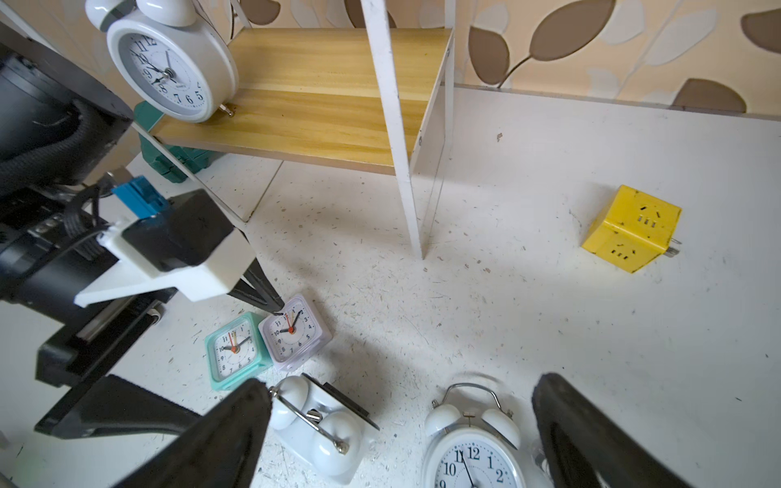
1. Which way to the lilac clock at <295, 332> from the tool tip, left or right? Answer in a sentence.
Pretty sure it's left.
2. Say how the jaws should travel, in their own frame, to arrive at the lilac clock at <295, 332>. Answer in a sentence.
Move 0.121 m to the left, 0.145 m down and 0.175 m forward.
